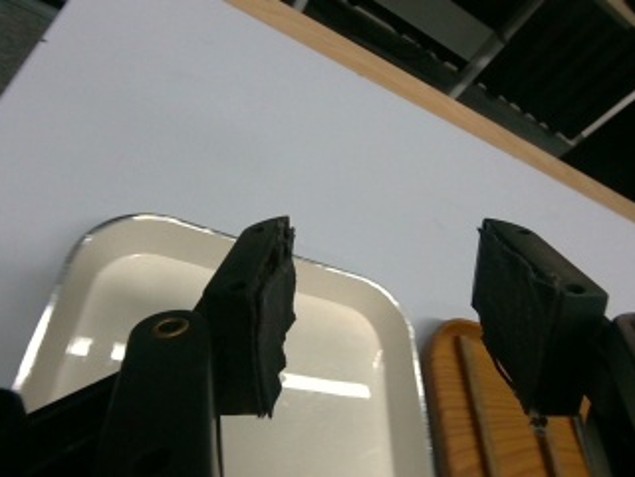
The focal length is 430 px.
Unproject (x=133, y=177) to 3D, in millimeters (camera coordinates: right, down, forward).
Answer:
(-84, -28, 203)

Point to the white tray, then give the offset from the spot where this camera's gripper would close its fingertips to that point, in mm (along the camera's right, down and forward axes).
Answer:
(74, 289), offset (-101, 10, 41)

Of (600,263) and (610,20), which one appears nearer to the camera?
(600,263)

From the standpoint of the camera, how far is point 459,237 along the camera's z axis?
0.312m

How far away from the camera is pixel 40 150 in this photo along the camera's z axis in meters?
0.188

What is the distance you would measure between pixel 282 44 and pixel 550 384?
320 mm

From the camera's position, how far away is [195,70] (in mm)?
266

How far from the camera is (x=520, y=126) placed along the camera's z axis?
7.266ft

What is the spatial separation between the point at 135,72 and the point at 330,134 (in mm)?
124

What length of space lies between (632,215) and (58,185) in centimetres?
70.2

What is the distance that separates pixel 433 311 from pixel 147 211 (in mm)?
165

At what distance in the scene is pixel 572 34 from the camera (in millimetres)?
1997

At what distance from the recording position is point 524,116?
2.346m

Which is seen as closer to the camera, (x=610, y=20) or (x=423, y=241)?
(x=423, y=241)

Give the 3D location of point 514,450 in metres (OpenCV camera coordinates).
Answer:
(0.105, 0.112, 0.220)

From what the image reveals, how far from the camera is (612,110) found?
2.303 meters

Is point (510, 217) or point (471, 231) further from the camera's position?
point (510, 217)

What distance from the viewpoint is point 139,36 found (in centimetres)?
25.7
